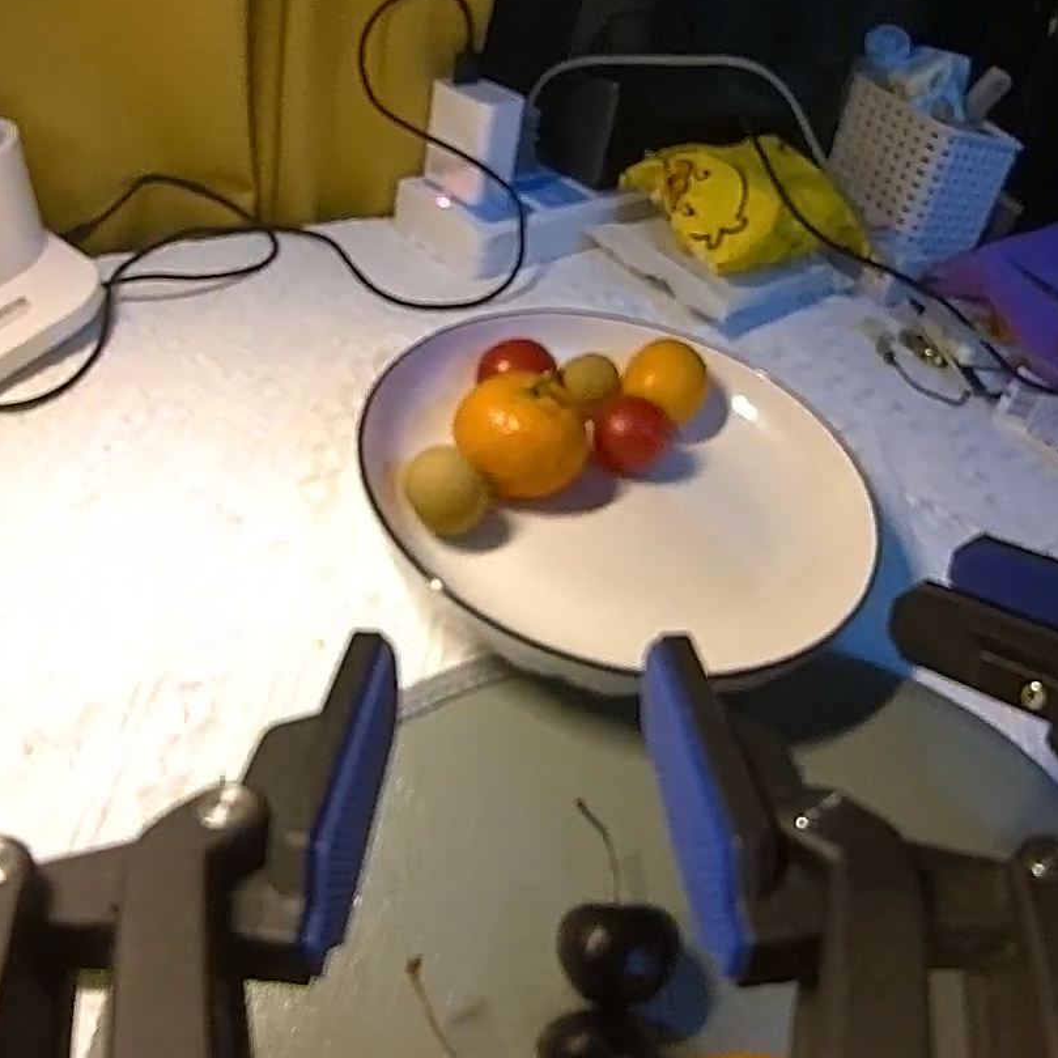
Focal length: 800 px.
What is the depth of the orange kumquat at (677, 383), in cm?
31.1
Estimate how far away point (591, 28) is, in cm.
46.7
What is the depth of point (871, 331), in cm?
41.8
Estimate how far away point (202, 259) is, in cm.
36.3
